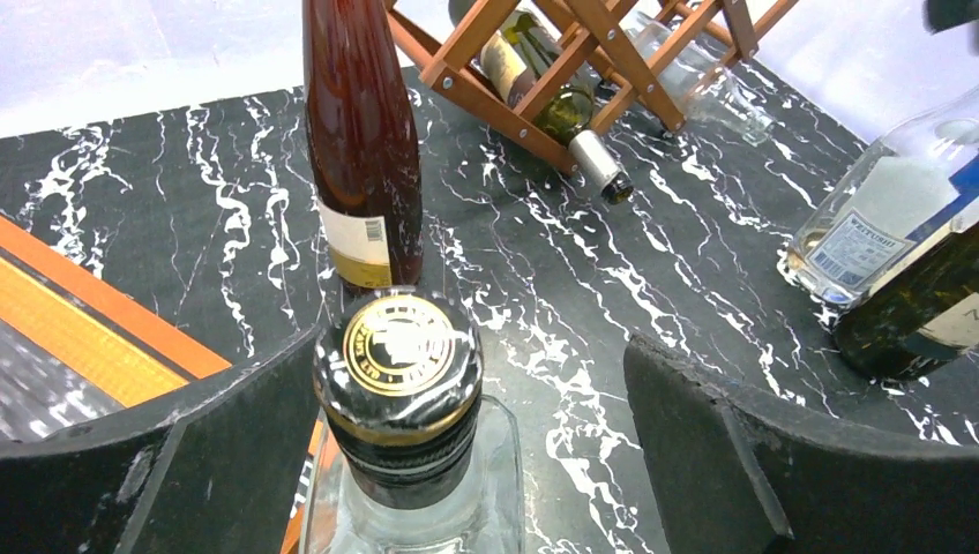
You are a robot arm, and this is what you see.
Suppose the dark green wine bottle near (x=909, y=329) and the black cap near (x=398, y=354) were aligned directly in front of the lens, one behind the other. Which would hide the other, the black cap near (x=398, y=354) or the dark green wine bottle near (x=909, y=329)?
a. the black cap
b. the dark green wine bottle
a. the black cap
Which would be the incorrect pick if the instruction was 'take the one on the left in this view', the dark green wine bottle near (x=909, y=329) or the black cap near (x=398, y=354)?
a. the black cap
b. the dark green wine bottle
b. the dark green wine bottle
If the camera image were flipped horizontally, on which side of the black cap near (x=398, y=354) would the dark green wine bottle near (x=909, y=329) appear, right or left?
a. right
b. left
b. left
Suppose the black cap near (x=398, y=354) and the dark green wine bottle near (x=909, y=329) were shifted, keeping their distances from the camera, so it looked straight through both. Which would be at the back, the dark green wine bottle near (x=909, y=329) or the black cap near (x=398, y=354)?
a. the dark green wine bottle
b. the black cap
a. the dark green wine bottle
